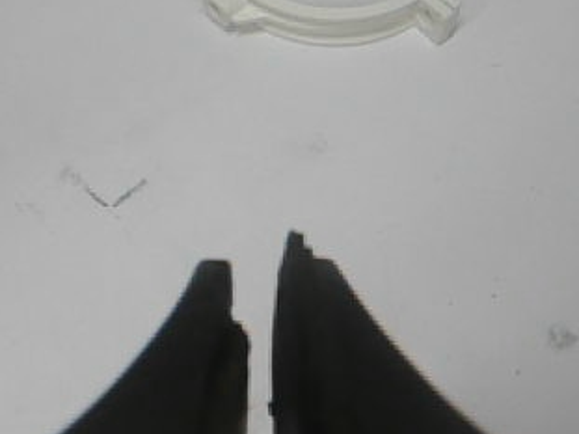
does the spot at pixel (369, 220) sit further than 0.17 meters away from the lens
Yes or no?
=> Yes.
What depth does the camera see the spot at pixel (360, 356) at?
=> 0.096 meters.
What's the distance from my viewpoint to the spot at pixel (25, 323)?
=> 0.345 meters.
